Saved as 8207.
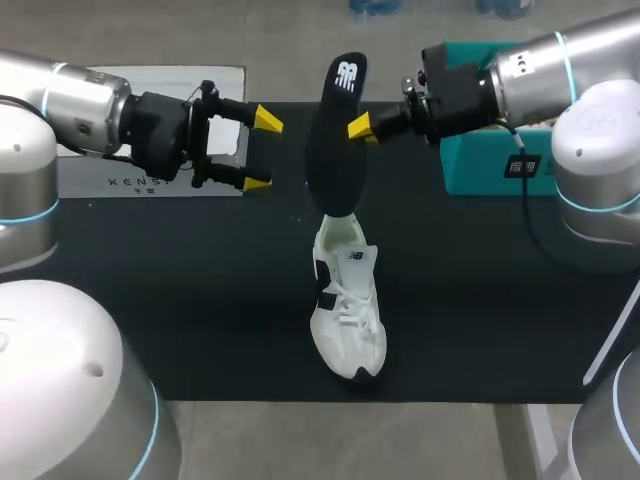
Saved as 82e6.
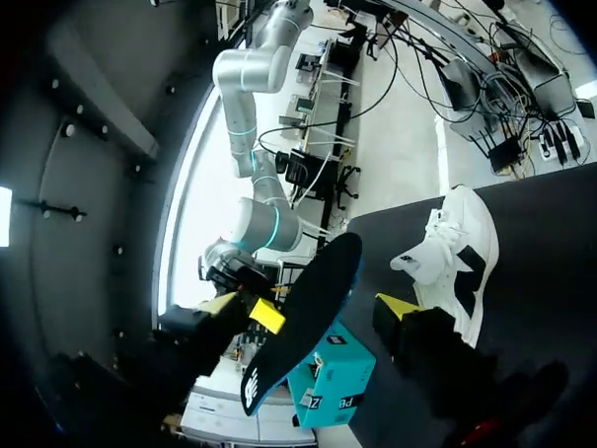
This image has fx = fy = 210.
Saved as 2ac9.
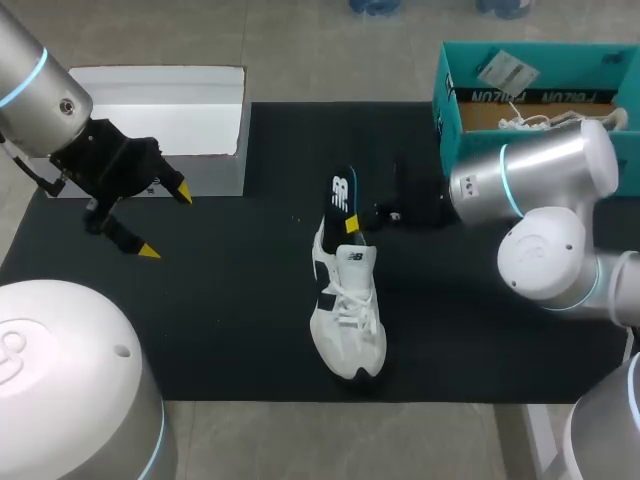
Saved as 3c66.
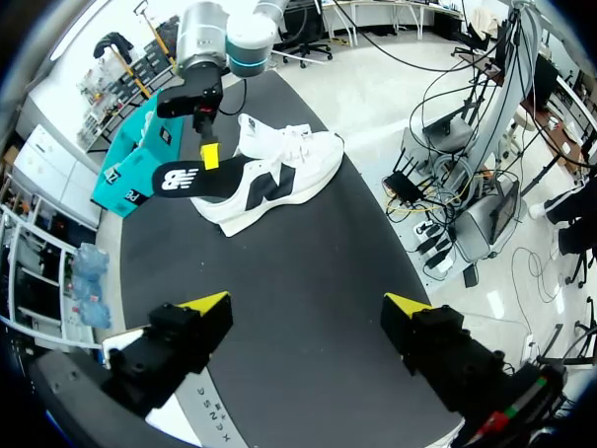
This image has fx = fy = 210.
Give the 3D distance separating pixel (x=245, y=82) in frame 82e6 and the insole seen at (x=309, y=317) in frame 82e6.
0.50 m
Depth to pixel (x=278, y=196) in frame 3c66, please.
0.36 m
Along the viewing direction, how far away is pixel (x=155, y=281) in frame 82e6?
2.61 m
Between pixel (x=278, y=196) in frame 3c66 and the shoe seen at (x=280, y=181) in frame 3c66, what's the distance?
0.03 m
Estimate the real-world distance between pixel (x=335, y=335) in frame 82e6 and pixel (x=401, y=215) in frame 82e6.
0.41 m
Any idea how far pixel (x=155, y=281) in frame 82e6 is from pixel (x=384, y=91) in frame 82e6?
4.28 m
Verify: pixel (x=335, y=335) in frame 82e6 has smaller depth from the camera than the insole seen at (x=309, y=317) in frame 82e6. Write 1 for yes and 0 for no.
0
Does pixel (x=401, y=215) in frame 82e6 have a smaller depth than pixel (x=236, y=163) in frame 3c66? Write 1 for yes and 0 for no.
0
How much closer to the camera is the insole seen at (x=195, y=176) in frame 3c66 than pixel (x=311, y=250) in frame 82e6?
3.17 m
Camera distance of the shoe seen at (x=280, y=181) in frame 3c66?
0.34 m
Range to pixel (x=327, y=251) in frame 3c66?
0.33 m
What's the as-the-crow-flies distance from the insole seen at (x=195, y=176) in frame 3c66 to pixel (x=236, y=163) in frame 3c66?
0.07 m
